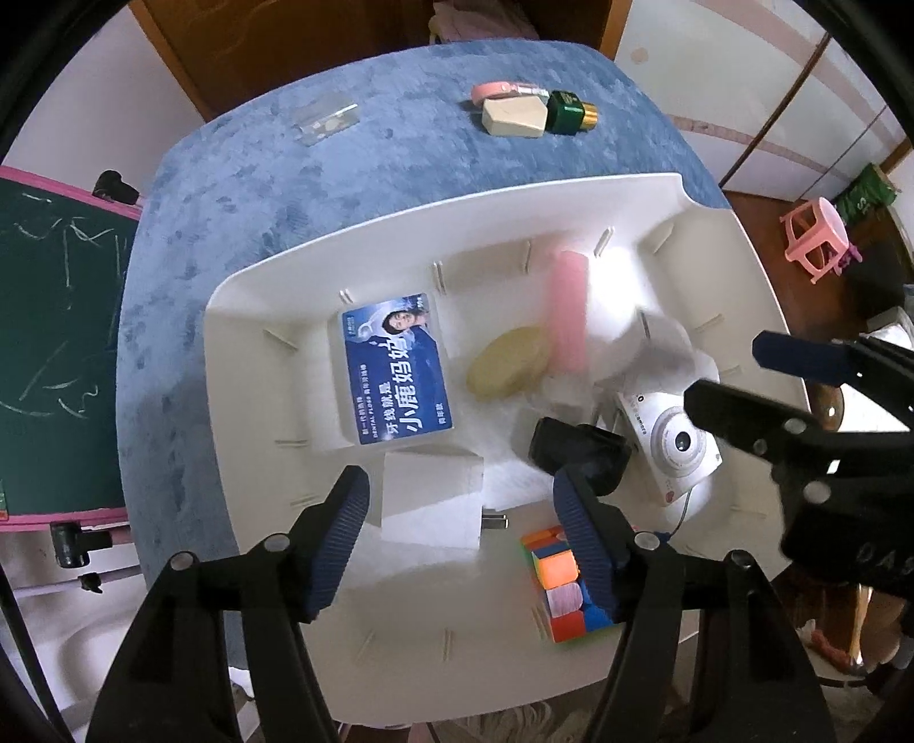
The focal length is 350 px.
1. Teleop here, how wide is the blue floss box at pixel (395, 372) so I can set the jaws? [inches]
2.0in
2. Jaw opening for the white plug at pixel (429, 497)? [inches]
2.1in
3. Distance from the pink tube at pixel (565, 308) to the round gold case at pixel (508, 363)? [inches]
2.0in
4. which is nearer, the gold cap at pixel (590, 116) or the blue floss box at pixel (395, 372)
The blue floss box
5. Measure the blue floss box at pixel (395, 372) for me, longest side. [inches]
3.0in
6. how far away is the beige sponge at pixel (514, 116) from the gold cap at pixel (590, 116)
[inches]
2.8in
